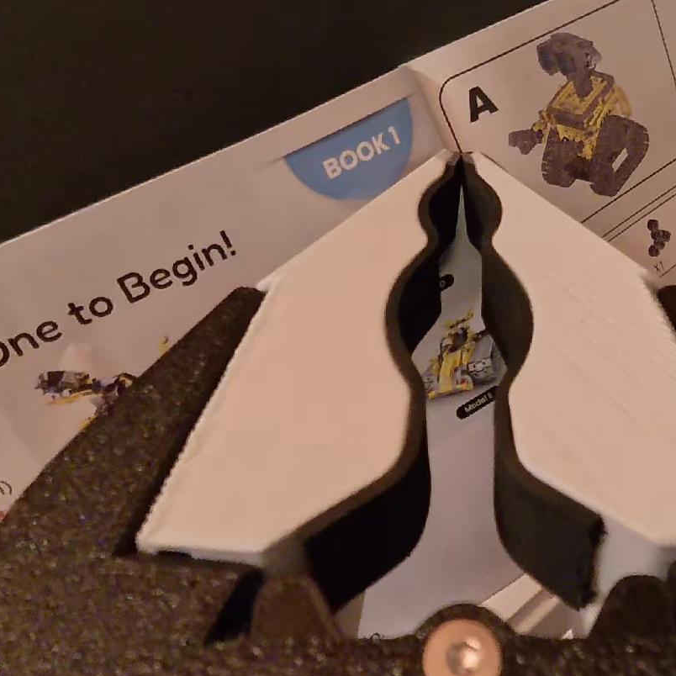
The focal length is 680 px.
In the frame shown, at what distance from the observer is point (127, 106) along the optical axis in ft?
0.421

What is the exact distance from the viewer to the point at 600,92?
155 millimetres

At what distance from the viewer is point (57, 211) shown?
131 mm

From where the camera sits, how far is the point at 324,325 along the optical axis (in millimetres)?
92

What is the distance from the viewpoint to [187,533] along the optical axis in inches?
2.86

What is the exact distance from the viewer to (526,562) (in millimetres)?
78

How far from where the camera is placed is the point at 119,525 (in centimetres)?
7.5
